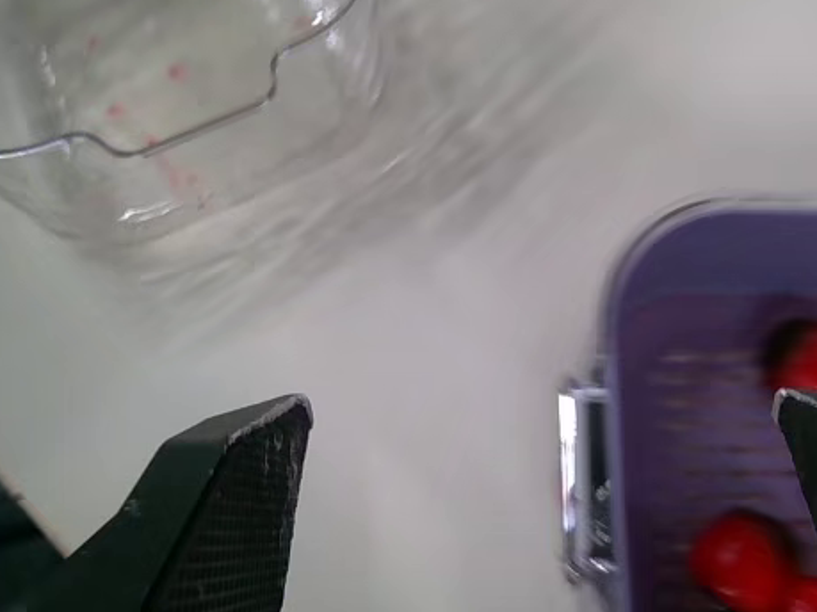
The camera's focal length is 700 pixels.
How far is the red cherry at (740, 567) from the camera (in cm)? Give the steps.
Physical size ≈ 2.8 cm
Edges: (728, 606), (758, 514)
Size in pixels = sqrt((758 - 728)^2 + (606 - 514)^2) = 97 px
Depth = focal length * physical size / size in pixels = 700 * 2.8 / 97 = 20.2 cm
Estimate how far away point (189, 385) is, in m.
0.24
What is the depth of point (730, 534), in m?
0.20
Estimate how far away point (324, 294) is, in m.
0.25
